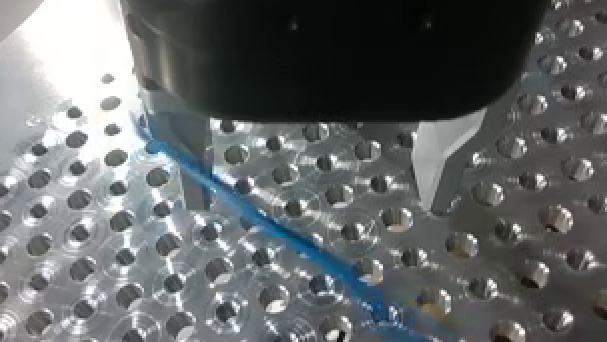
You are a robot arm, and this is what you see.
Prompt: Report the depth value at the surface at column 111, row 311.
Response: approx. 18.2cm

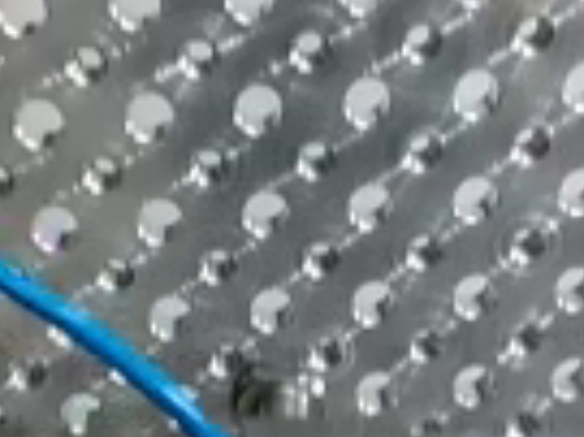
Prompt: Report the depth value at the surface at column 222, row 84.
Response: approx. 23.9cm

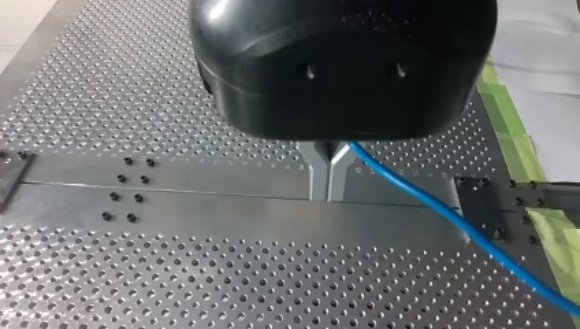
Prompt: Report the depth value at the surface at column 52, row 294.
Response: approx. 44.7cm

